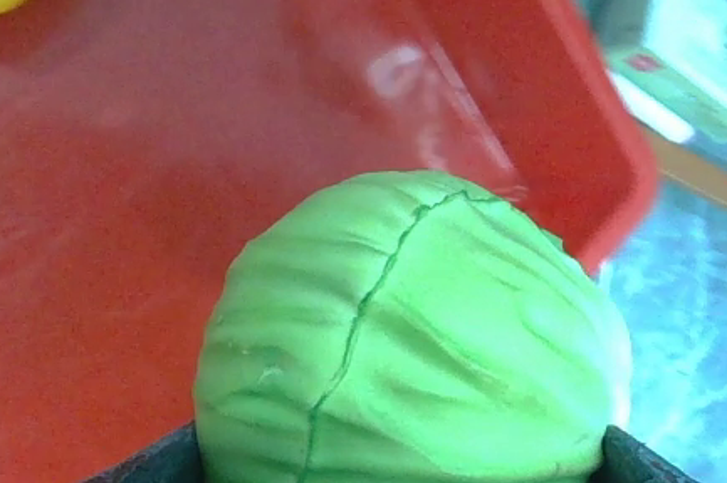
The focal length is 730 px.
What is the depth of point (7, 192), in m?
0.25
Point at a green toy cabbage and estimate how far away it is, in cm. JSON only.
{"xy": [413, 379], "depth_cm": 11.1}
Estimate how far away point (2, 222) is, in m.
0.25
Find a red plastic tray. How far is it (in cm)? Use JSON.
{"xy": [14, 173], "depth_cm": 25.4}
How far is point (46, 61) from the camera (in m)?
0.26
